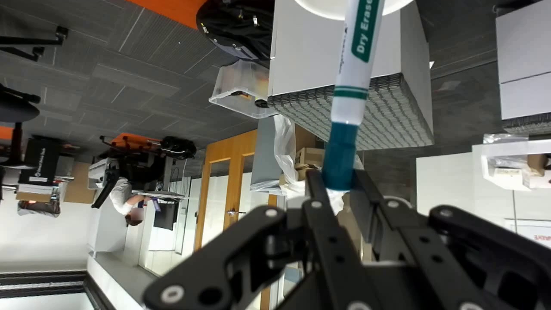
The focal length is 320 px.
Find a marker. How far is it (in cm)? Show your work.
Location: (351, 98)
Edges: (333, 91), (367, 96)
Span in pixels = sqrt((367 - 333)**2 + (96 - 91)**2) = 34 px
True span ~ 1.7 cm
Depth = focal length * true span / span in pixels = 320 * 1.7 / 34 = 16.0 cm
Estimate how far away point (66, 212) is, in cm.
712.8
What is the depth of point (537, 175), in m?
1.34
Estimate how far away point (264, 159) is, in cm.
287.6
